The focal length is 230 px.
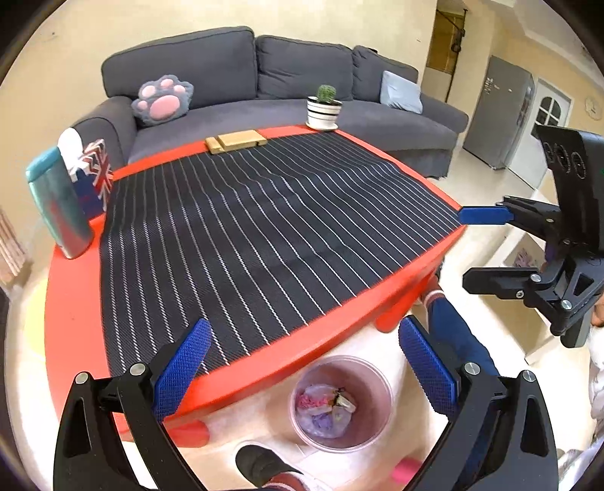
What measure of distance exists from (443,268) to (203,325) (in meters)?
1.085

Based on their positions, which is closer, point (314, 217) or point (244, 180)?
point (314, 217)

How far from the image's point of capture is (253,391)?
6.90 inches

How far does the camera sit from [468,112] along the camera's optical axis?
2328 mm

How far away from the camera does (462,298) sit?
0.817 meters

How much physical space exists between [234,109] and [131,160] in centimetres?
53.0

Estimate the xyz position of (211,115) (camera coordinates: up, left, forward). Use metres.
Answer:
(0.545, 0.378, 0.810)

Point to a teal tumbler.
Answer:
(56, 203)

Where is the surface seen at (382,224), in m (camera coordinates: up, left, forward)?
(0.032, -0.118, 0.328)

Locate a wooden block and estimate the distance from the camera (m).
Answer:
(236, 142), 0.462 m

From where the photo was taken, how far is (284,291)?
23.0 cm

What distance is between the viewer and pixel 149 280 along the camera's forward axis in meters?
0.219

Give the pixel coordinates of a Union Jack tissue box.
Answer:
[95,177]

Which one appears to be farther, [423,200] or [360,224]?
[423,200]

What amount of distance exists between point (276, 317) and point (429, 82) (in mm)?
3996

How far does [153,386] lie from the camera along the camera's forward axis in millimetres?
56

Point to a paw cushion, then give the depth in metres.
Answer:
[162, 98], 0.704 metres

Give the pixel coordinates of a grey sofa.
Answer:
(302,66)

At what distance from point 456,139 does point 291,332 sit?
1911mm

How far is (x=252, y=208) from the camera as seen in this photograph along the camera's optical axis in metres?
0.318

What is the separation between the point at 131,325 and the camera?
18.0 cm

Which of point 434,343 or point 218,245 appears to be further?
point 218,245

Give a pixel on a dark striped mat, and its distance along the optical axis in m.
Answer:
[264,226], 0.297 m
